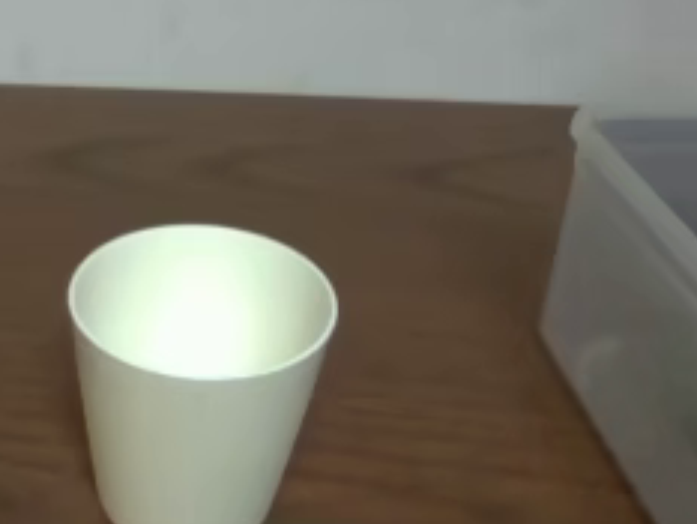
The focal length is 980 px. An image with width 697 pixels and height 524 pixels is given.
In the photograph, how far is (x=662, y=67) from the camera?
2.109 feet

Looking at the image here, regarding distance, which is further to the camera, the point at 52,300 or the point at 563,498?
the point at 52,300

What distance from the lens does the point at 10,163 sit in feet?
1.616

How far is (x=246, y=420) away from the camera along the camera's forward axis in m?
0.262

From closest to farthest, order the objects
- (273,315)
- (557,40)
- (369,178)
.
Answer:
(273,315)
(369,178)
(557,40)

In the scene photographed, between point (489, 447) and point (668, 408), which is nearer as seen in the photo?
point (668, 408)

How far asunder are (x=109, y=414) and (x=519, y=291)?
24.5 centimetres

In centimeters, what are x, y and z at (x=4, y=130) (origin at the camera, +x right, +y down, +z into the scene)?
(-19.3, -7.4, 52.1)

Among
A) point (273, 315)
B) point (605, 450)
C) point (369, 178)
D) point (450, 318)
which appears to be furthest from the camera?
point (369, 178)

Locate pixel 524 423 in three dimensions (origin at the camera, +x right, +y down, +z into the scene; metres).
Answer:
(0.063, 0.061, 0.388)

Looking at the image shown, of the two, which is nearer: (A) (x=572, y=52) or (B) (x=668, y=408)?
(B) (x=668, y=408)

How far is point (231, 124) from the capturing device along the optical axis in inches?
22.28

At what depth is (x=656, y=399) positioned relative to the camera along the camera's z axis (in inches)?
13.43

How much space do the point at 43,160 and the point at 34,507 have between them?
0.804 ft

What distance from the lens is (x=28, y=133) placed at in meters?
0.524

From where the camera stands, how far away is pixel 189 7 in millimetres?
565

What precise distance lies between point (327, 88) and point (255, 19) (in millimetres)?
64

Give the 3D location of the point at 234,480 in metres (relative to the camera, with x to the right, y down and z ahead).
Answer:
(-0.033, 0.063, 0.279)

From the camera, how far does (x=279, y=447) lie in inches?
11.24

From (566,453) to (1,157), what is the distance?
0.314m

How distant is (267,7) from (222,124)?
0.243 ft

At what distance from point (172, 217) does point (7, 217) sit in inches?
3.16

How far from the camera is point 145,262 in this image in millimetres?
298
